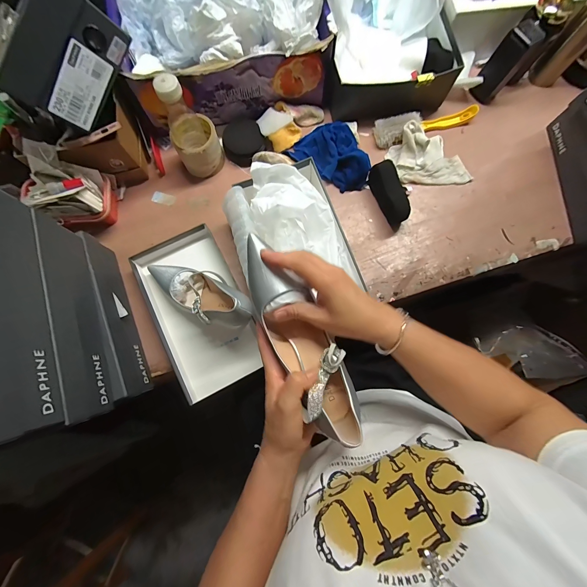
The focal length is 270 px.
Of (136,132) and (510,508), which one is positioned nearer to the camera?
(510,508)

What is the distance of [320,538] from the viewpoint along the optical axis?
219 mm

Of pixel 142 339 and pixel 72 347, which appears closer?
pixel 72 347

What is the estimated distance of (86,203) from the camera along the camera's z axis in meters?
0.49

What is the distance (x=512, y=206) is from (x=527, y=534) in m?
0.62

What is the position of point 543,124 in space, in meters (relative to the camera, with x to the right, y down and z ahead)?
(0.565, -0.383, 0.622)

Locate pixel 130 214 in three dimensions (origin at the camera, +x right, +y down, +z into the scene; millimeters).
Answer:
(-351, -169, 591)

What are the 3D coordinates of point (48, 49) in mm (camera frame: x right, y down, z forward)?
(-319, -318, 358)

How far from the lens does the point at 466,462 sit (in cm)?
23.0

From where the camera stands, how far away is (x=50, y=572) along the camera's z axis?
2.662ft

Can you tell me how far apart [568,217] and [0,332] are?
949 millimetres

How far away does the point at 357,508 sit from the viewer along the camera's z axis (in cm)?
23.3

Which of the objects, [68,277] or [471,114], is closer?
[68,277]

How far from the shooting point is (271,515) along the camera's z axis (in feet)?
0.95

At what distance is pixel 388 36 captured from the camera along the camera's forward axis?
0.60 meters

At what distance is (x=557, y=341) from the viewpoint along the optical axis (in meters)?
0.83

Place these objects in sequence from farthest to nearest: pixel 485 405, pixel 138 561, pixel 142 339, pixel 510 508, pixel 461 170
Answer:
pixel 138 561 > pixel 461 170 > pixel 142 339 > pixel 485 405 > pixel 510 508

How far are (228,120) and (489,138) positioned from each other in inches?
22.68

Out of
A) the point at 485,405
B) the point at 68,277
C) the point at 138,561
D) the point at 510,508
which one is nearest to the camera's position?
the point at 510,508

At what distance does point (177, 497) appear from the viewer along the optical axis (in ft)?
3.67

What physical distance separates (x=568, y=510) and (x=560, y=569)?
45 millimetres

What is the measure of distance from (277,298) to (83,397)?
0.29 m

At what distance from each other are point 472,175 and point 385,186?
22.5cm
